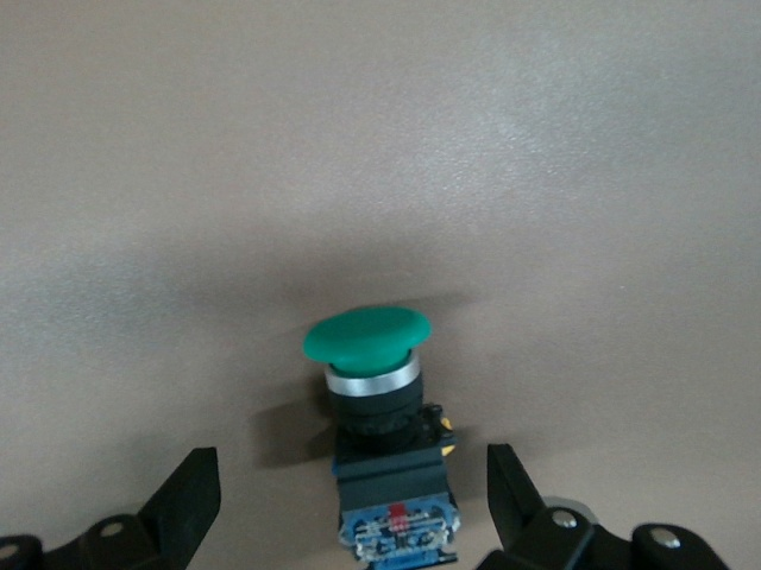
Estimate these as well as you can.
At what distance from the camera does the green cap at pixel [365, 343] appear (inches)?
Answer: Roughly 5.2 inches.
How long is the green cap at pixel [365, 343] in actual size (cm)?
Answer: Roughly 3.7 centimetres.
